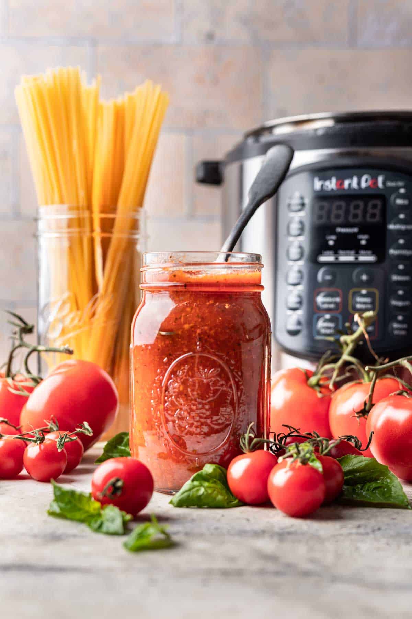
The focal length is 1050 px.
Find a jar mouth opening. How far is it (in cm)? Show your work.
Position in the image: (201, 260)
Endpoints: (142, 260), (261, 260)
Apparent size = 261 - 142 = 119 px
Real size ≈ 6.7 cm
Depth = focal length · real size / apparent size = 1050 · 6.7 / 119 = 59.1 cm
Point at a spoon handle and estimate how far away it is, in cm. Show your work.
Position in the image: (261, 190)
Endpoints: (225, 260), (287, 145)
Apparent size = √((287 - 225)² + (260 - 145)²) = 131 px
Real size ≈ 8.3 cm
Depth = focal length · real size / apparent size = 1050 · 8.3 / 131 = 66.5 cm
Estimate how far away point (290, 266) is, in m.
0.764
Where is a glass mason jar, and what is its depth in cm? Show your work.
Position in the image: (197, 361)
Endpoints: (176, 489), (212, 253)
Apparent size = √((212 - 176)² + (489 - 253)²) = 239 px
Real size ≈ 13.3 cm
Depth = focal length · real size / apparent size = 1050 · 13.3 / 239 = 58.4 cm
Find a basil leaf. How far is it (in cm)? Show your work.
Position in the image: (87, 511)
Endpoints: (54, 498), (123, 525)
Apparent size = √((123 - 54)² + (525 - 498)²) = 74 px
Real size ≈ 3.8 cm
Depth = focal length · real size / apparent size = 1050 · 3.8 / 74 = 53.9 cm
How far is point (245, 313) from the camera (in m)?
0.587
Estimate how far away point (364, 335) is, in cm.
74.3
